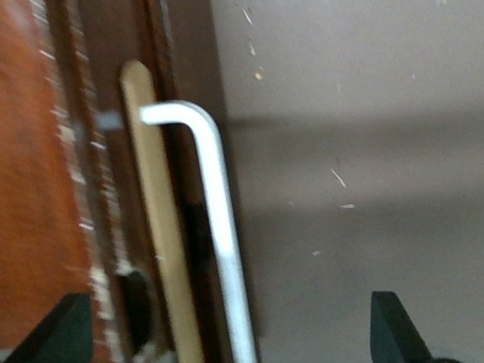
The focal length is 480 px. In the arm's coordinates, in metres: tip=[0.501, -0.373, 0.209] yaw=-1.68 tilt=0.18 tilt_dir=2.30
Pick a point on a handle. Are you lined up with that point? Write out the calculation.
Handle: pixel (222, 229)
Going straight down, the gripper lands at: (281, 143)
Error right in the picture ≈ -0.015 m
Error up in the picture ≈ 0.000 m
Picture right, in the arm's axes = (cos(yaw), sin(yaw)) = (cos(-1.68), sin(-1.68)) = (-0.109, -0.994)
Picture up, in the arm's axes = (-sin(yaw), cos(yaw)) = (0.994, -0.109)
Move = error right × picture right + error up × picture up = -0.015 × (-0.109, -0.994) + 0.000 × (0.994, -0.109) = (0.002, 0.015) m
Target = tip + move = (0.501, -0.373) + (0.002, 0.015) = (0.503, -0.358) m
Distance to move = √(0.002² + 0.015²) = 0.015 m
Lined up (within 0.02 m)? 0.015 < 0.02, so yes
